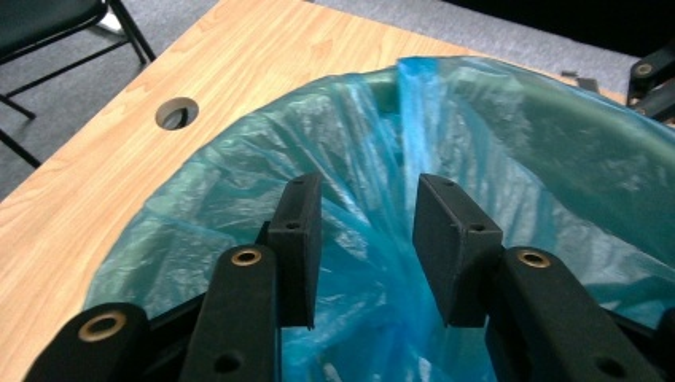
Pixel 31,26 is at a depth of 29.9 inches.
The straight-line distance between pixel 21,179 and pixel 96,27 is 28.4 inches.
Along the camera's viewing axis, pixel 67,233 is 12.9 inches out.
